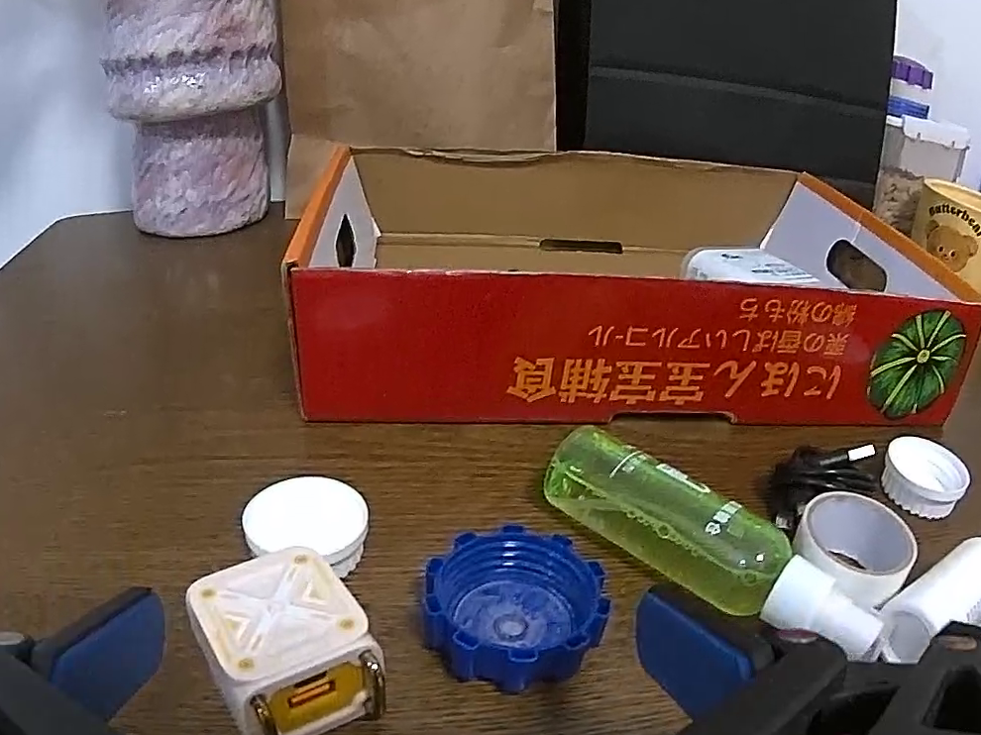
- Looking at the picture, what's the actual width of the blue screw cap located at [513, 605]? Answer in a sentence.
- The blue screw cap located at [513, 605] is approximately 2.1 inches in width.
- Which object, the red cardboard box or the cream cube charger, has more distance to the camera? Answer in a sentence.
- Measured from the camera, the farther of the red cardboard box and the cream cube charger is the red cardboard box.
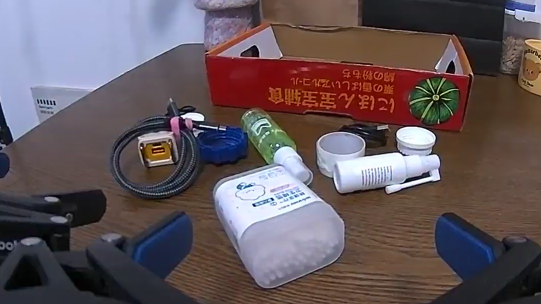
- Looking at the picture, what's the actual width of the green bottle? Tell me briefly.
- The green bottle is approximately 1.2 inches in width.
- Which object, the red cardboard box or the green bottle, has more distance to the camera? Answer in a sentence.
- Measured from the camera, the farther of the red cardboard box and the green bottle is the red cardboard box.
